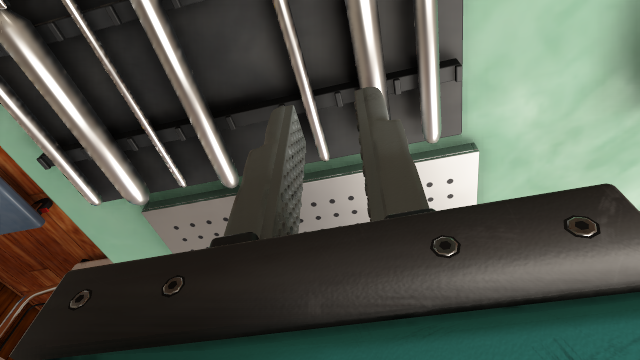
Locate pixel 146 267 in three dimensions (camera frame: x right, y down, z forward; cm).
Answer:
(-3.6, 1.8, 7.3)

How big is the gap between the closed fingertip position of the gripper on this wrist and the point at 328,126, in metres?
0.095

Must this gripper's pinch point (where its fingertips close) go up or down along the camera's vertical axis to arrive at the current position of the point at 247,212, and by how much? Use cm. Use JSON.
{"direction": "down", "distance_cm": 3.6}

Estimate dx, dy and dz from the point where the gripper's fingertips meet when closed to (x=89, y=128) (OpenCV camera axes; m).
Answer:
(-0.147, -0.005, 0.068)

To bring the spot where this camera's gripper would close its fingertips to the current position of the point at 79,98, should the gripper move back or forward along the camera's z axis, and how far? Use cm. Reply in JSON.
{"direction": "forward", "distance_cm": 6.1}

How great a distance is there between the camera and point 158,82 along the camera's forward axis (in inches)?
8.88

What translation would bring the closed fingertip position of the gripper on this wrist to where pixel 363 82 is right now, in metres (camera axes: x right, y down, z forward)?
(0.021, -0.029, 0.049)

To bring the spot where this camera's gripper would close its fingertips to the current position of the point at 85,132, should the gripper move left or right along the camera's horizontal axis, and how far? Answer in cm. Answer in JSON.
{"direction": "left", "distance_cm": 14.9}

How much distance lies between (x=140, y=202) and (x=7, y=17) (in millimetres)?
129

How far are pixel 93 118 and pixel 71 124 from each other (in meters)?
0.012

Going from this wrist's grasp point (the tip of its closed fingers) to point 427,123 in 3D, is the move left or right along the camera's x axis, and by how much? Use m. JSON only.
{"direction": "right", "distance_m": 0.063}

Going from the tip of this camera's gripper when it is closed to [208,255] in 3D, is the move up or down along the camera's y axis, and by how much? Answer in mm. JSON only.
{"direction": "down", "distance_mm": 42}

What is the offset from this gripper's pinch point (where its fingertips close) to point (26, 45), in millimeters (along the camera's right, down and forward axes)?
(-159, -45, 36)

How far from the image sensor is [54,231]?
5.027 ft

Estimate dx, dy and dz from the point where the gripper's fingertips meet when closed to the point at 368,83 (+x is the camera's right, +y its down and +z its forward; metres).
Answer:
(0.023, -0.028, 0.047)

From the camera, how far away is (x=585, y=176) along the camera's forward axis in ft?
0.900

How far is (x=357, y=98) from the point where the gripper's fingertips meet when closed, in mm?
19

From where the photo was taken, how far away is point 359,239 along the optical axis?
0.065 metres

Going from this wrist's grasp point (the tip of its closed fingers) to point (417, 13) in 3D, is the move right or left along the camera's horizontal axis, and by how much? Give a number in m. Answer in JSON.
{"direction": "right", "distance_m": 0.046}
